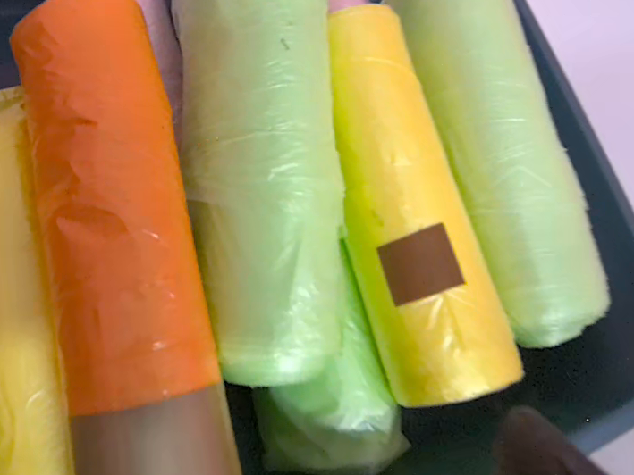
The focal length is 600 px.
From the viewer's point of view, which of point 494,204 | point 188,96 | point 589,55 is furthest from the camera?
point 589,55

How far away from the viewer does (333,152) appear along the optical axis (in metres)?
0.207

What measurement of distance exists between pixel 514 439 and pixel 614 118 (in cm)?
38.2

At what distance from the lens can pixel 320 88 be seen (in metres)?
0.205

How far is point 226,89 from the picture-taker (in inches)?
7.69

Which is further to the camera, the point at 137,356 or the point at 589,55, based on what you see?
the point at 589,55

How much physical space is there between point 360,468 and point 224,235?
0.298 feet

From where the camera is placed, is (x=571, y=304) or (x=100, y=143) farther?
(x=571, y=304)

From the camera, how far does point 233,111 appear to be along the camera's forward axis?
19.5 centimetres

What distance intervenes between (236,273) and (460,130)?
0.109 m

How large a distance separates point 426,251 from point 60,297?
11.9cm

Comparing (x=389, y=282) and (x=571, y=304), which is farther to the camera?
(x=571, y=304)

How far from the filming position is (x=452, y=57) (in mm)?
249

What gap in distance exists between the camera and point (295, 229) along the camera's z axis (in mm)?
195

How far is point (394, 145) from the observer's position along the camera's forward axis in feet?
0.724

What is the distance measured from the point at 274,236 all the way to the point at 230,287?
0.020 m

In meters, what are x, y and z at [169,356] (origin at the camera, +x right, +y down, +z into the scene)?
(-0.041, 0.030, 0.169)

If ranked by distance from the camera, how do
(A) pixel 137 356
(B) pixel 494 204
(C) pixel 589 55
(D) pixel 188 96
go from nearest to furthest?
(A) pixel 137 356 < (D) pixel 188 96 < (B) pixel 494 204 < (C) pixel 589 55

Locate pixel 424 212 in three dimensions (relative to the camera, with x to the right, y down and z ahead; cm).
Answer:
(3.4, -1.0, 21.8)

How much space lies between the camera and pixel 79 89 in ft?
0.568

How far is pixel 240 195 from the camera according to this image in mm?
193

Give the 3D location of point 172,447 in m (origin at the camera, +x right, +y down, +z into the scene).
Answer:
(-0.039, 0.050, 0.165)

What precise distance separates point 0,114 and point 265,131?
0.091 meters
